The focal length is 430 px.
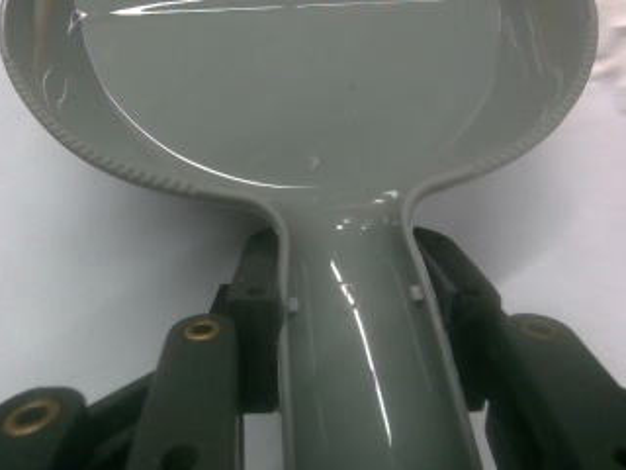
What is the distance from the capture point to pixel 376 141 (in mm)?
131

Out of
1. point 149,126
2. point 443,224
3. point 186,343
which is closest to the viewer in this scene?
point 186,343

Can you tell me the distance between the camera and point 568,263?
0.151 metres

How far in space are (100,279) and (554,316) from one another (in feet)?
0.508

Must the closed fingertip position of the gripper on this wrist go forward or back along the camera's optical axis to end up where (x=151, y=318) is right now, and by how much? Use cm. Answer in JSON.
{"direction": "forward", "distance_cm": 2.7}

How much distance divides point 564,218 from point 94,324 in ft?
0.564

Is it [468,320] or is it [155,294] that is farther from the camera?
[155,294]

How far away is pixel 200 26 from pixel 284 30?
0.107 ft

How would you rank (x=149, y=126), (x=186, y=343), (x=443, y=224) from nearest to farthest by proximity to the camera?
(x=186, y=343) < (x=149, y=126) < (x=443, y=224)

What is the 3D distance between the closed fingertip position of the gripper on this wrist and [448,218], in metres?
0.065

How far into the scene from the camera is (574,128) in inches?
7.19

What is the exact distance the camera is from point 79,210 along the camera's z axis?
0.160 meters

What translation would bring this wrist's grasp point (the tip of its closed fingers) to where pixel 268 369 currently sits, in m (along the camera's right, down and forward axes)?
(-0.015, 0.015, -0.041)

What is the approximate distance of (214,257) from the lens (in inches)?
5.97

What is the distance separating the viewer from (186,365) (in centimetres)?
6.0

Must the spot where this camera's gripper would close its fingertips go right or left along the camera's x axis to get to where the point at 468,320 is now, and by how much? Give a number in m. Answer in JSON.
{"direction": "right", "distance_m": 0.019}

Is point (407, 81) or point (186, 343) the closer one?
point (186, 343)

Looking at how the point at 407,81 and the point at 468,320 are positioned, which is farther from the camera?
the point at 407,81

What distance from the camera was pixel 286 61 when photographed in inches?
6.13

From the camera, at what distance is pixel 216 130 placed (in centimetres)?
13.4

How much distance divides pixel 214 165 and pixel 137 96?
4.4cm

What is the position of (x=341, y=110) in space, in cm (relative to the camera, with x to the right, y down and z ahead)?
(0.9, -4.1, 14.1)

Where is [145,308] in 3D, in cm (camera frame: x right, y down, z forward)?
(-5.6, 2.5, 14.2)

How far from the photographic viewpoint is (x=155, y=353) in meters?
0.135

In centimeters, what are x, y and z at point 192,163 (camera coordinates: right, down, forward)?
(-3.5, -2.1, 12.4)

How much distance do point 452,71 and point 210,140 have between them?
0.290ft

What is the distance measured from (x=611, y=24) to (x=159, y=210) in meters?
0.228
